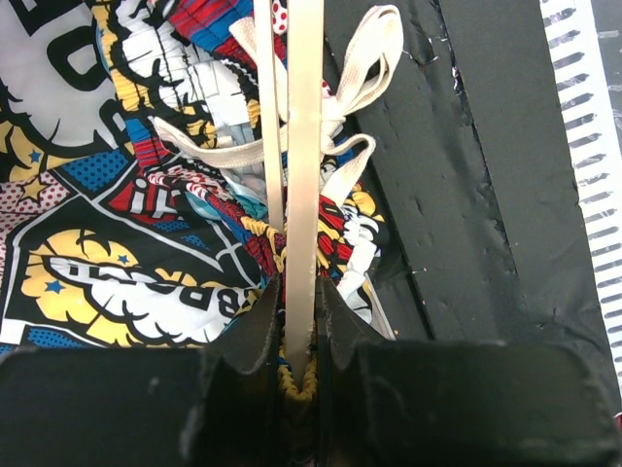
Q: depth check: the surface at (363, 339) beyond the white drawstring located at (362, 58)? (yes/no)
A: No
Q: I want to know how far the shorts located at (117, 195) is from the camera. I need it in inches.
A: The depth is 9.2 in.
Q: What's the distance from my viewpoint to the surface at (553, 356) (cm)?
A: It's roughly 3.4 cm from the lens.
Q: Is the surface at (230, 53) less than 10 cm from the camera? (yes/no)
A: No
